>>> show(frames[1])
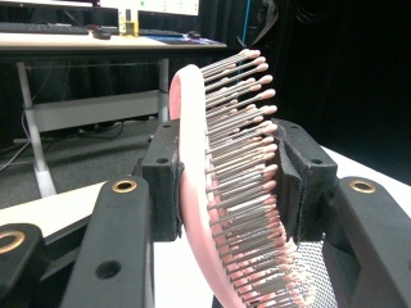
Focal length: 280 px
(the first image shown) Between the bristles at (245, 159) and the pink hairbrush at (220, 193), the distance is 0.6 inches.
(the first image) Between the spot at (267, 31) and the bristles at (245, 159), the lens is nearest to the bristles at (245, 159).
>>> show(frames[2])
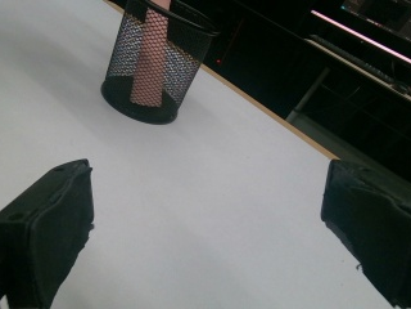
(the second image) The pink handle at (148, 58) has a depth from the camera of 9.2 inches.
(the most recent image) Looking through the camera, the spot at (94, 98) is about 10.0 inches away.
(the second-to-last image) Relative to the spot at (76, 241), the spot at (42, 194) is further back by 51.7 inches.
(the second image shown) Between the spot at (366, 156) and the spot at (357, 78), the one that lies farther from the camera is the spot at (366, 156).
